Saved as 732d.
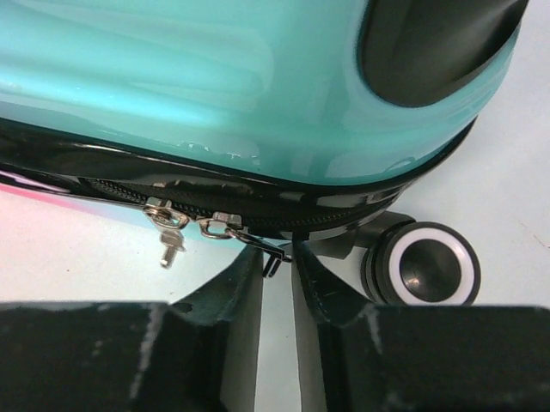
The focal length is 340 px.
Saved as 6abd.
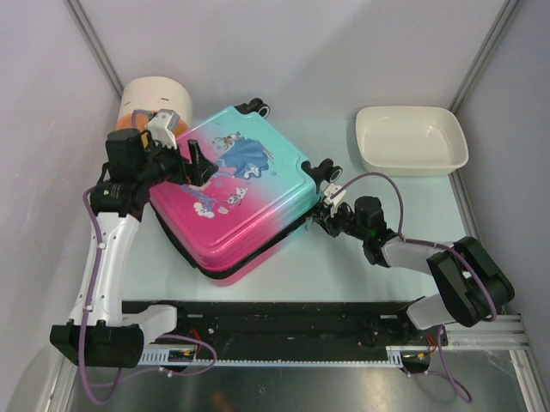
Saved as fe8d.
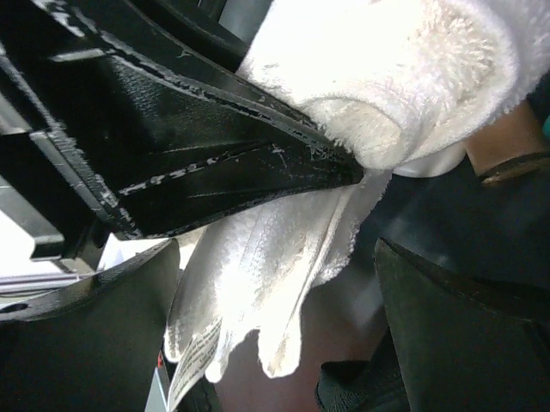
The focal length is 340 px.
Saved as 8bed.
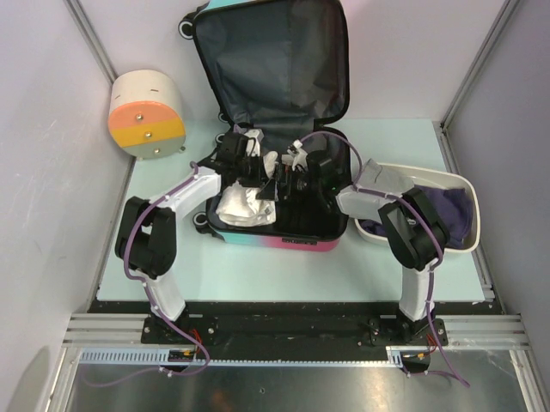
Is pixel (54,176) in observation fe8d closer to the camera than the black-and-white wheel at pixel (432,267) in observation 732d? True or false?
True

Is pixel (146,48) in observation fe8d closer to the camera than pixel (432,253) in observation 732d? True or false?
True

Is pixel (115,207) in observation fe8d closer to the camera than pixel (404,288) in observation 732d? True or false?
True

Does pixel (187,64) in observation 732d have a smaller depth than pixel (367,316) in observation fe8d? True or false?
True

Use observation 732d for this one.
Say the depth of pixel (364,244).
Approximately 235 mm

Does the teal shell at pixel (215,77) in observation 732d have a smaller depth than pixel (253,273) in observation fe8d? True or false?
True

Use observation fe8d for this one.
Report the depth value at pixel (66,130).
Approximately 84 mm

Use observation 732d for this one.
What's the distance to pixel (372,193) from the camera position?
Approximately 119 mm

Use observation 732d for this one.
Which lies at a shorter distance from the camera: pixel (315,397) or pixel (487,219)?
Pixel (315,397)

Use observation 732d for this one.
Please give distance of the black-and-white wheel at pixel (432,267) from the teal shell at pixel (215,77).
Approximately 190 mm

